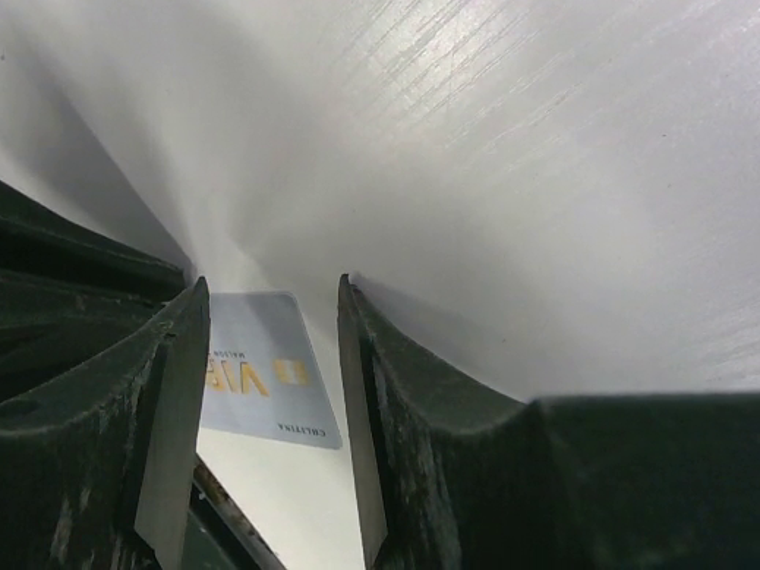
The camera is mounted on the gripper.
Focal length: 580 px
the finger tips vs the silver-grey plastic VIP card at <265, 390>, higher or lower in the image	higher
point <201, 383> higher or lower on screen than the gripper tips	lower
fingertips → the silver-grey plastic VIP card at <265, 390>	5 centimeters
